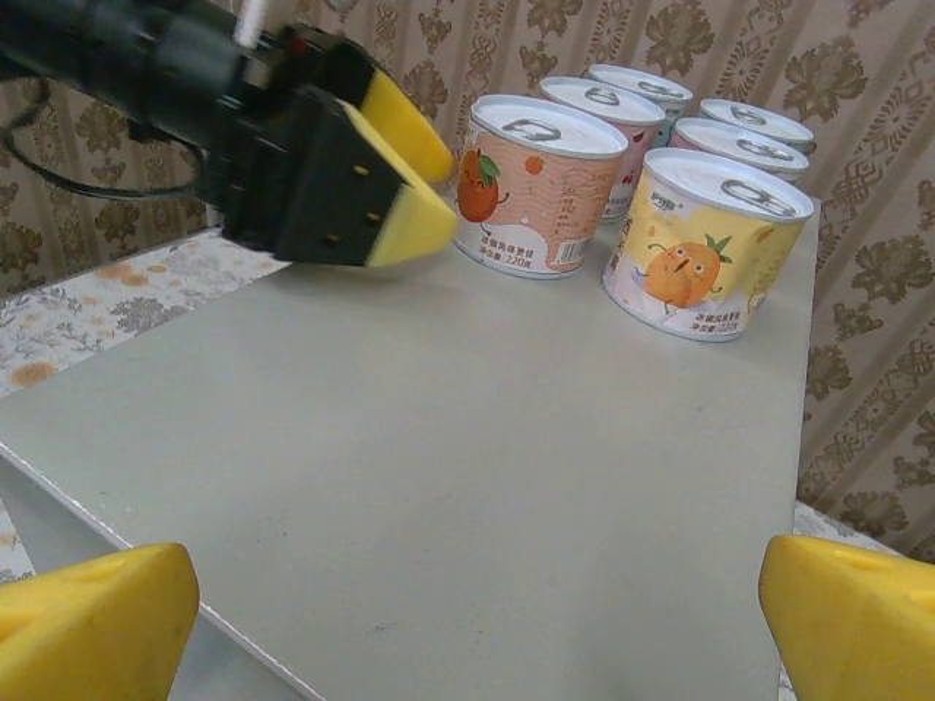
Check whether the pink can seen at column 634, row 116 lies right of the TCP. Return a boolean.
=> True
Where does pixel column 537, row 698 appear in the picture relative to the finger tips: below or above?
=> Below.
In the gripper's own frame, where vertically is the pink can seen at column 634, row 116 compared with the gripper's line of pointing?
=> 56 mm up.
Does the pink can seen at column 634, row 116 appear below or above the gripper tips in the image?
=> Above.
